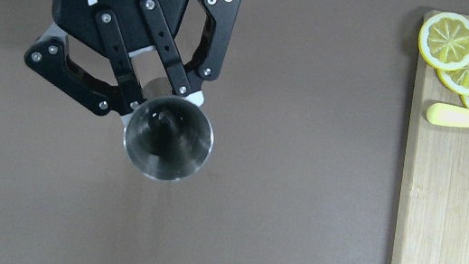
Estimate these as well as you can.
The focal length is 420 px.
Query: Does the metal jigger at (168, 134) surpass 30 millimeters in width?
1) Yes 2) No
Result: 1) Yes
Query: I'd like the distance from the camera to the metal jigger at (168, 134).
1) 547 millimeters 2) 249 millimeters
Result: 2) 249 millimeters
